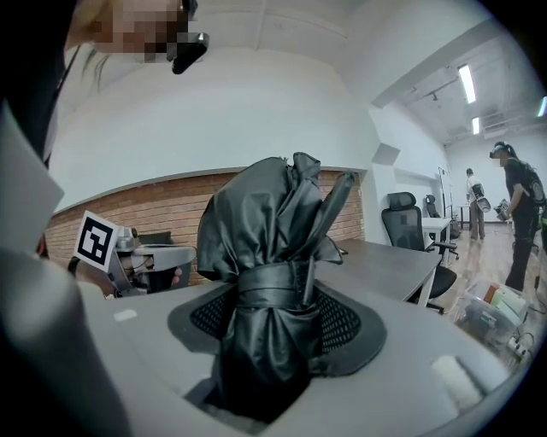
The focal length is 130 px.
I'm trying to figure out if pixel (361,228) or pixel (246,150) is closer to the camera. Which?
pixel (246,150)
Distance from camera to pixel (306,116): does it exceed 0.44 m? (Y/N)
Y
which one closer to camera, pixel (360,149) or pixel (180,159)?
pixel (180,159)
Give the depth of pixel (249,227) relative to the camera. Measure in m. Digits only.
0.088
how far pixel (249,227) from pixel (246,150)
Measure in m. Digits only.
0.870
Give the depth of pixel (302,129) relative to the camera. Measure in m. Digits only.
0.897
